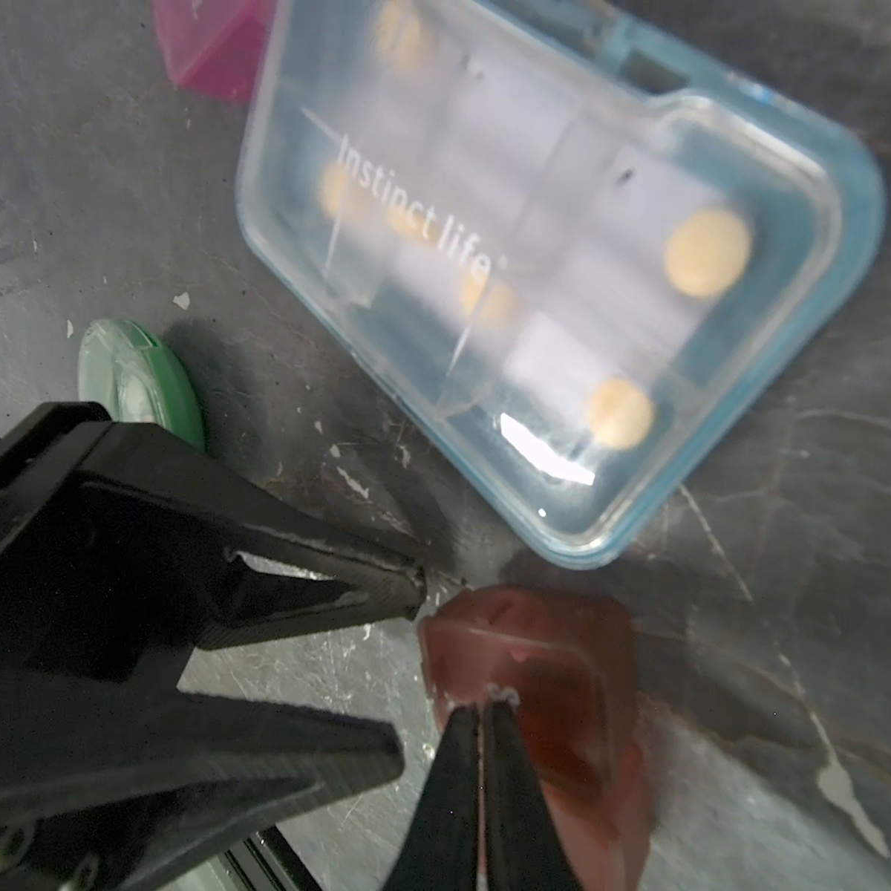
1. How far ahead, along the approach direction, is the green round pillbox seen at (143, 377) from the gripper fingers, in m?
0.097 m
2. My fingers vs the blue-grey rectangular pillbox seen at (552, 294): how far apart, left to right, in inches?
0.5 in to the right
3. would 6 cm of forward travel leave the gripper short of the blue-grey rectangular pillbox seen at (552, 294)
Nope
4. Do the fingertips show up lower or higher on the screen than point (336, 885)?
Higher
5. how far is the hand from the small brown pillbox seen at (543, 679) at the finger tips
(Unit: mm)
15 mm
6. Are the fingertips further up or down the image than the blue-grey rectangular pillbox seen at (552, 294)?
Down
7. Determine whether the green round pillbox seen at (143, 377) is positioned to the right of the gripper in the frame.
Nope
